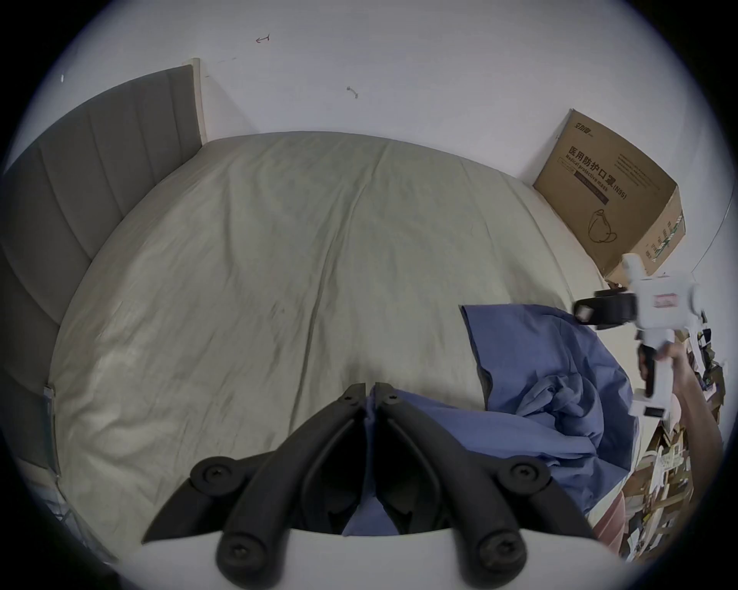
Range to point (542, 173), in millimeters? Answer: 732
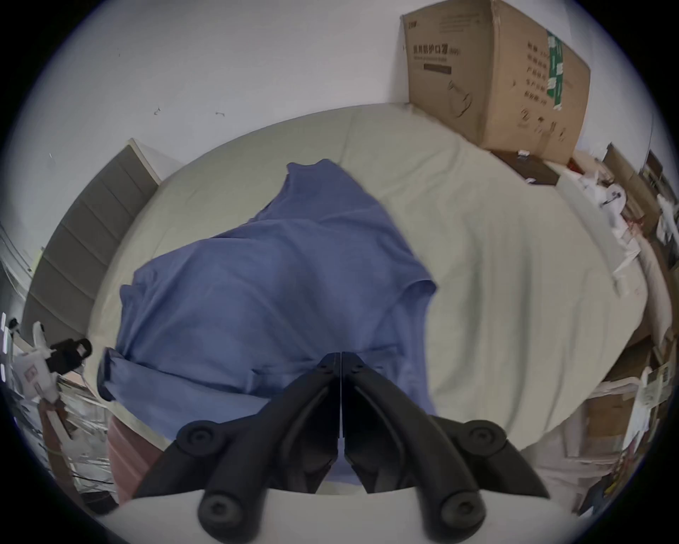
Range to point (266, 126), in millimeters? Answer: 764
